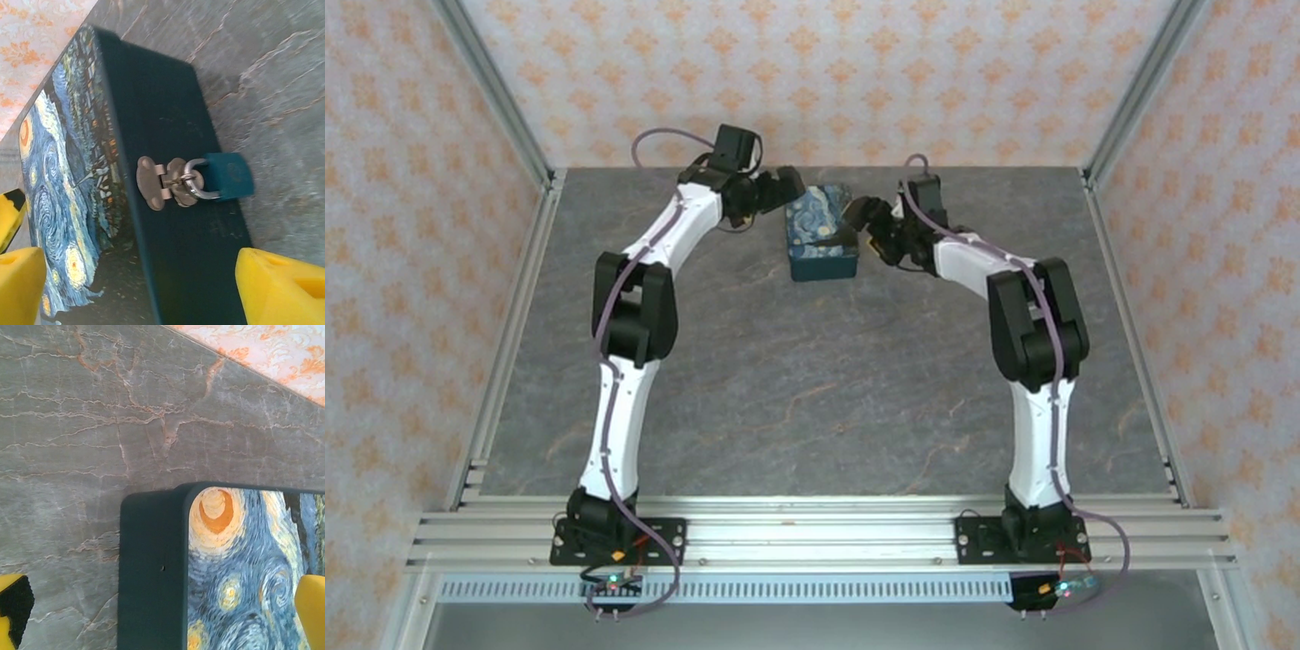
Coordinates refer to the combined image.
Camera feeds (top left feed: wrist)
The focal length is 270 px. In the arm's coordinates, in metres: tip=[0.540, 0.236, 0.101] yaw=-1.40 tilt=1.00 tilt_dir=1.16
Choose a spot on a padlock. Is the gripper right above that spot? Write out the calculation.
Padlock: pixel (229, 177)
Going straight down, the gripper lands at: (167, 252)
Offset right in the picture ≈ -0.003 m
Offset up in the picture ≈ 0.028 m
Picture right, in the arm's axes = (cos(yaw), sin(yaw)) = (cos(-1.40), sin(-1.40)) = (0.170, -0.985)
Picture up, in the arm's axes = (-sin(yaw), cos(yaw)) = (0.985, 0.170)
Move = offset right * picture right + offset up * picture up = -0.003 * (0.170, -0.985) + 0.028 * (0.985, 0.170) = (0.027, 0.008) m
Goal = tip + move = (0.540, 0.236) + (0.027, 0.008) = (0.567, 0.244) m
Length of the move = sqrt(0.027^2 + 0.008^2) = 0.028 m
Lined up (within 0.02 m)? 0.028 >= 0.02, so no
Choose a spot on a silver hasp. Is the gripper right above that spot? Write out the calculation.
Silver hasp: pixel (161, 181)
Going straight down, the gripper lands at: (167, 252)
Offset right in the picture ≈ -0.011 m
Offset up in the picture ≈ 0.026 m
Picture right, in the arm's axes = (cos(yaw), sin(yaw)) = (cos(-1.40), sin(-1.40)) = (0.170, -0.985)
Picture up, in the arm's axes = (-sin(yaw), cos(yaw)) = (0.985, 0.170)
Move = offset right * picture right + offset up * picture up = -0.011 * (0.170, -0.985) + 0.026 * (0.985, 0.170) = (0.024, 0.015) m
Goal = tip + move = (0.540, 0.236) + (0.024, 0.015) = (0.564, 0.251) m
Length of the move = sqrt(0.024^2 + 0.015^2) = 0.028 m
Lined up (within 0.02 m)? 0.028 >= 0.02, so no
